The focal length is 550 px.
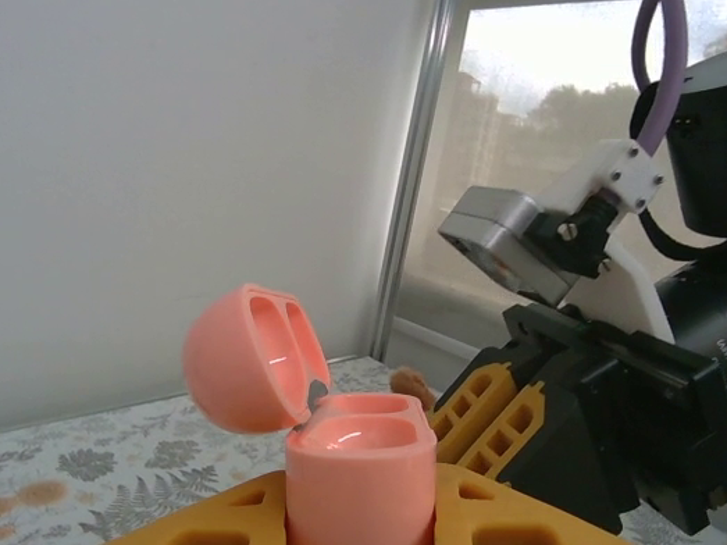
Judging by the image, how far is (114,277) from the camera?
709 millimetres

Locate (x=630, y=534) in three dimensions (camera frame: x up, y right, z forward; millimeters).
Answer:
(-305, 311, 628)

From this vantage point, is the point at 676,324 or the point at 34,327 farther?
the point at 34,327

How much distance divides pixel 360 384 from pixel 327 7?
0.599m

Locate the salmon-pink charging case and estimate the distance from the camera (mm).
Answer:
(357,517), 66 mm

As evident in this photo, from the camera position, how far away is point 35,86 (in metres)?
0.590

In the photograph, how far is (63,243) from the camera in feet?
2.139

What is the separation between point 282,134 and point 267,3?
0.179 m

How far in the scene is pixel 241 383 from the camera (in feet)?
0.227

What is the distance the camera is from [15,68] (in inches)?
22.58

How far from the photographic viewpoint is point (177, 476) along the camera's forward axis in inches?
22.81

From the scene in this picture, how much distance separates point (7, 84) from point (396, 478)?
670 mm

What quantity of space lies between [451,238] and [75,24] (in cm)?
59.3

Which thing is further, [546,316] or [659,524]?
[659,524]

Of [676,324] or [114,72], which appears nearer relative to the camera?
[676,324]

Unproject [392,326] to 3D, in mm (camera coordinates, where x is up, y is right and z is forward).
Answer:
(-112, 60, 1137)

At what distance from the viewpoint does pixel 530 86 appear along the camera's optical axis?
930 millimetres

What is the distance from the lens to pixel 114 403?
2.471ft
